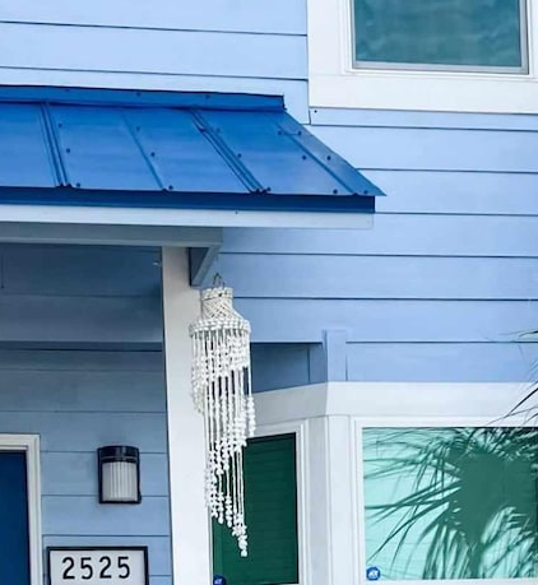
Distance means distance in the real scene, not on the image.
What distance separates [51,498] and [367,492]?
52.0 inches

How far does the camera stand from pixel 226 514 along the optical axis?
590 cm

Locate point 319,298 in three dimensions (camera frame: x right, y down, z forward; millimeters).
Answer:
(193, 25, 6135)

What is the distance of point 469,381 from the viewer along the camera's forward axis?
6141 millimetres

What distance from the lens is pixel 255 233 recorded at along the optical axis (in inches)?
243

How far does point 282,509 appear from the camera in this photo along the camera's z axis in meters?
6.17

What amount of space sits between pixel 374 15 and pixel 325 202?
162cm

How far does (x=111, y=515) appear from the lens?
255 inches

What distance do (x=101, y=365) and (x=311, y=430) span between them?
1011 millimetres

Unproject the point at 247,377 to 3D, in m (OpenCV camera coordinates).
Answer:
(-0.07, 0.29, 5.41)

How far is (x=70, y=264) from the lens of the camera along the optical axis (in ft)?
20.2

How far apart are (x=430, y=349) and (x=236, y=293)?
779mm

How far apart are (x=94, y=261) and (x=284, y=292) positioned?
74cm

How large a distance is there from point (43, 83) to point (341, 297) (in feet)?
4.52

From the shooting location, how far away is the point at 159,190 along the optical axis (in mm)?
4844

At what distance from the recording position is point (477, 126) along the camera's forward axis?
249 inches

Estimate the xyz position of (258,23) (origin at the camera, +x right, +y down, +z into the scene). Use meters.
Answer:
(-0.04, -1.03, 6.28)

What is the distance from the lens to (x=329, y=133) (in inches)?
245
